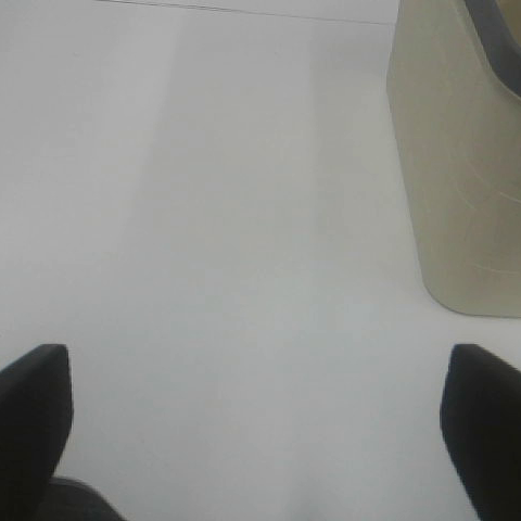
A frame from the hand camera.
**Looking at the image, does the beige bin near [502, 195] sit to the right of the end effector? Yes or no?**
yes

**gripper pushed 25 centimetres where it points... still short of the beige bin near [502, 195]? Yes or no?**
no

